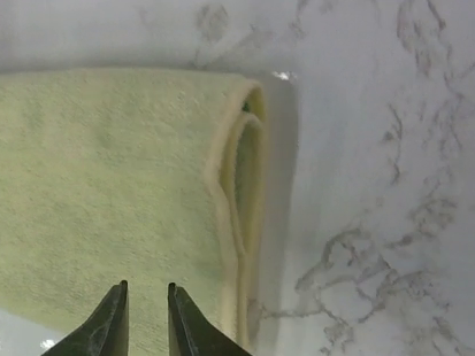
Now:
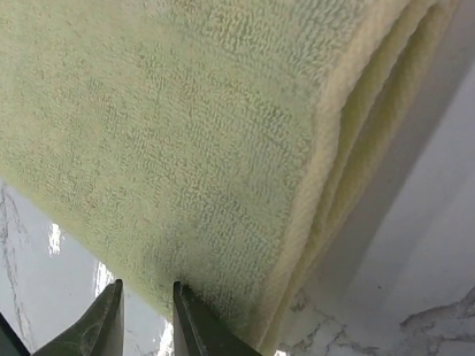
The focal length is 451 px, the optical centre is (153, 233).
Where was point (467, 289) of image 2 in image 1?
[322, 252]
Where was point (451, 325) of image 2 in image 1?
[321, 278]
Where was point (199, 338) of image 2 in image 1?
on the gripper
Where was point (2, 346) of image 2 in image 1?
out of view
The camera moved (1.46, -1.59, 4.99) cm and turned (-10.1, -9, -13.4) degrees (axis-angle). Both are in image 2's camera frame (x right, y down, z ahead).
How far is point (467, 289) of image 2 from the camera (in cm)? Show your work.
Same point in image 1: (322, 252)
Lens distortion: too large to triangulate
Estimated depth ≈ 9.8 cm
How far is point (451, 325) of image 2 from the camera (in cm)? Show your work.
Same point in image 1: (321, 278)
Lens distortion: small
With the camera's turn undone = (321, 278) rotated by (10.1, 9, 13.4) degrees = (398, 248)
Disparity in y = 248 − 325 = -77 px
Pixels from centre = 248 − 233 = 15 px
Depth = (focal length × move down − pixels from centre × move ahead) ÷ disparity = (451 × (-1.59) − 15 × 4.99) ÷ (-77) = (-717.09 − 74.85) ÷ (-77) = -791.94 ÷ (-77) = 10.3 cm
